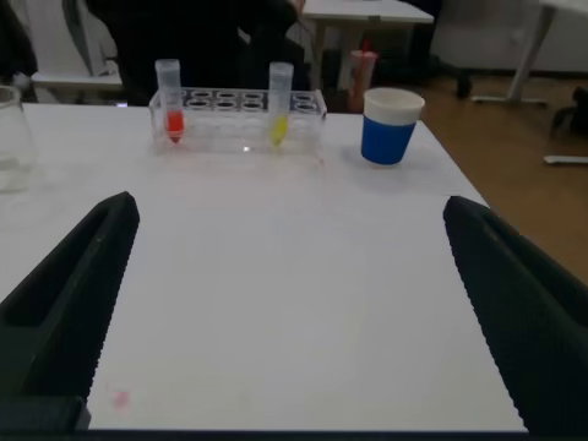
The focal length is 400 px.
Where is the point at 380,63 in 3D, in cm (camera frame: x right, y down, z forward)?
(66.7, -123.0, 317.7)

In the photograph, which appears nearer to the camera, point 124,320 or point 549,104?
point 124,320

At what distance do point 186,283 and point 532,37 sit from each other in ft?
10.435

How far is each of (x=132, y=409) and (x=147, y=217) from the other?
228mm

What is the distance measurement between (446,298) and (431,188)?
198mm

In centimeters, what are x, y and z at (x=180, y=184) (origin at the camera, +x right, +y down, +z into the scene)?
(-14.5, -4.6, 49.9)

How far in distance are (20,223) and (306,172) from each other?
0.351m

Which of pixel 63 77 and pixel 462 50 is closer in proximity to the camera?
pixel 63 77

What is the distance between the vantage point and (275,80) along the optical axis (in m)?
0.523

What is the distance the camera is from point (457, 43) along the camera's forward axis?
11.076 ft

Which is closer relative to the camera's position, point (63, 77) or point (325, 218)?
point (325, 218)

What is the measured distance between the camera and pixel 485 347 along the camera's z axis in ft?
1.100

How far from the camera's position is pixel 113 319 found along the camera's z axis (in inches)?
12.66

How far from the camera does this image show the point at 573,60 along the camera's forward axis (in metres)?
3.561

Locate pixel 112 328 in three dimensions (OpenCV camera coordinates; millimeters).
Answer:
(-150, 89, 314)

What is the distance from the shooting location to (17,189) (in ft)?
1.509

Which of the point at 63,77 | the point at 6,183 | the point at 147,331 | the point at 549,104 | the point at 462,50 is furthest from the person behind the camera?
the point at 462,50

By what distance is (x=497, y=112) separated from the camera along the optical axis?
2.842 metres

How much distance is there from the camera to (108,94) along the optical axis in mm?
2091

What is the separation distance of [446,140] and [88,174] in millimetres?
2277

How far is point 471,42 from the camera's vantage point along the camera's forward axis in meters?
3.374

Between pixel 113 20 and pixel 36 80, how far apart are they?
1264 mm

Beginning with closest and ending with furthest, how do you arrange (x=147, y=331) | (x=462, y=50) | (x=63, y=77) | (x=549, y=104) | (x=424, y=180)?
(x=147, y=331), (x=424, y=180), (x=63, y=77), (x=549, y=104), (x=462, y=50)
